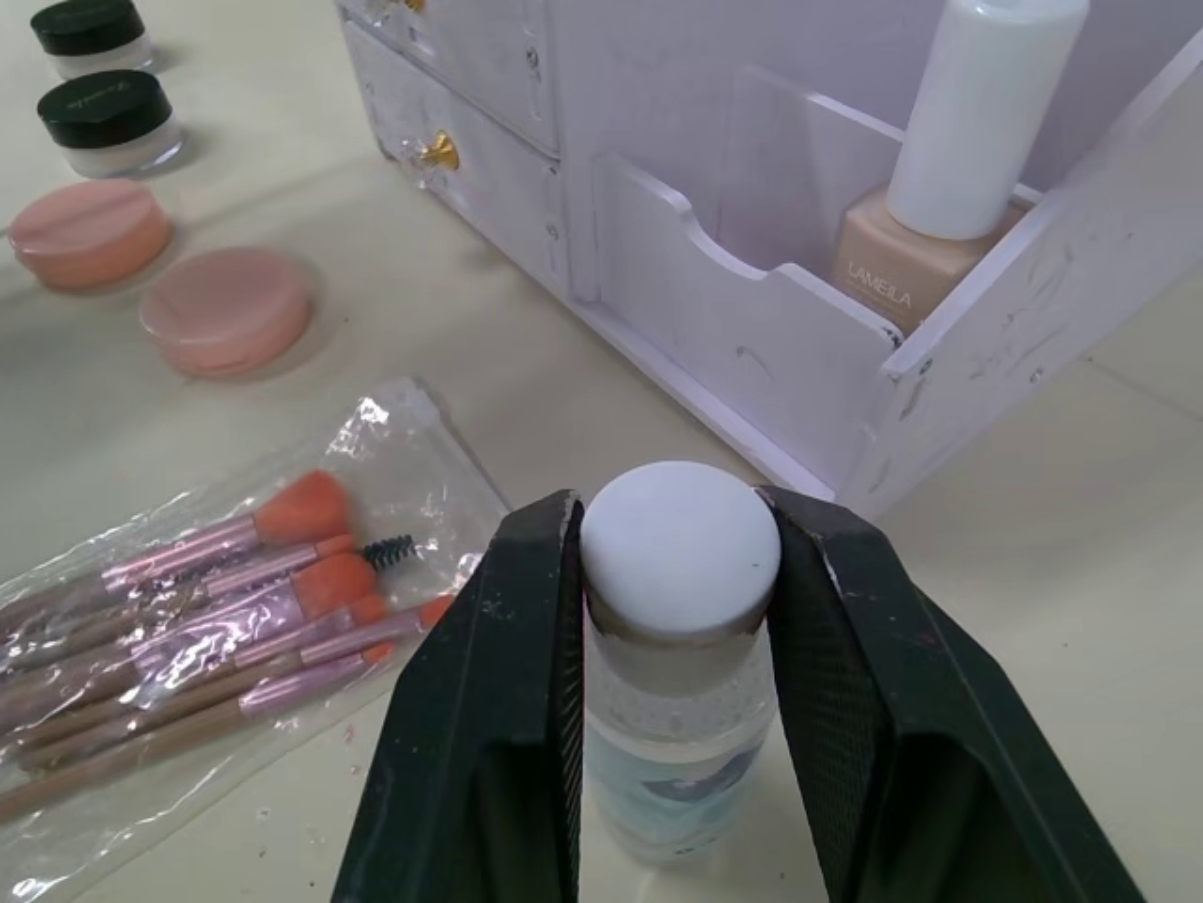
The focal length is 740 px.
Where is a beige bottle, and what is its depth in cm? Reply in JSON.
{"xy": [912, 239], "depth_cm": 16.2}
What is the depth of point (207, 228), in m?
0.308
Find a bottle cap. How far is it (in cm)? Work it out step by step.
Location: (679, 537)
Endpoints: (680, 461), (680, 695)
Size in the image = 695 - 461 = 234 px
True size ≈ 2.9 cm
Depth = focal length · true size / size in the image = 740 · 2.9 / 234 = 9.2 cm
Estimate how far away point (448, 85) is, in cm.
24.2
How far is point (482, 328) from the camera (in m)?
0.261
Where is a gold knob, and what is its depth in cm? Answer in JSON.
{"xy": [440, 155], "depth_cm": 26.7}
